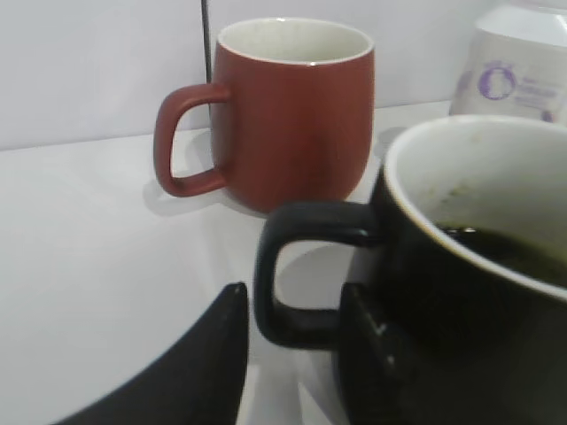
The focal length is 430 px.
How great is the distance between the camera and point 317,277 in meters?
0.197

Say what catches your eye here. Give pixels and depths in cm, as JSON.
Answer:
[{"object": "black cup", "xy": [461, 292], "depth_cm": 9.0}, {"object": "maroon mug", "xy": [284, 110], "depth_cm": 19.6}]

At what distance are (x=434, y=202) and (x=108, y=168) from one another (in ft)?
0.643

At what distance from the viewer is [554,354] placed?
8.5 centimetres

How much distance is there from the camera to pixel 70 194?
243mm

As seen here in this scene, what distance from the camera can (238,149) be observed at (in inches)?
8.42

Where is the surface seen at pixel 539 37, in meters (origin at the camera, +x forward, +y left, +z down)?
(0.199, -0.116, -0.072)

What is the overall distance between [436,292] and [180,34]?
24.7 cm

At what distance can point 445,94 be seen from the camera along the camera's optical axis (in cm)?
37.8

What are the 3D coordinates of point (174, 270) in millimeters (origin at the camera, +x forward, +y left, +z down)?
(198, 49, 33)

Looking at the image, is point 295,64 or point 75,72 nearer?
point 295,64

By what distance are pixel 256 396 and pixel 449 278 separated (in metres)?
0.090

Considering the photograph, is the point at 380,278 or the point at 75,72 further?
the point at 75,72

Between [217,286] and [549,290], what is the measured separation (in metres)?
0.136

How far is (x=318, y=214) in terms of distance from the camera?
118 millimetres

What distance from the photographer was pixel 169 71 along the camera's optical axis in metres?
0.292

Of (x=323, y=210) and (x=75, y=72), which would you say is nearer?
(x=323, y=210)

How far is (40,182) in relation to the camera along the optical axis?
0.823 feet
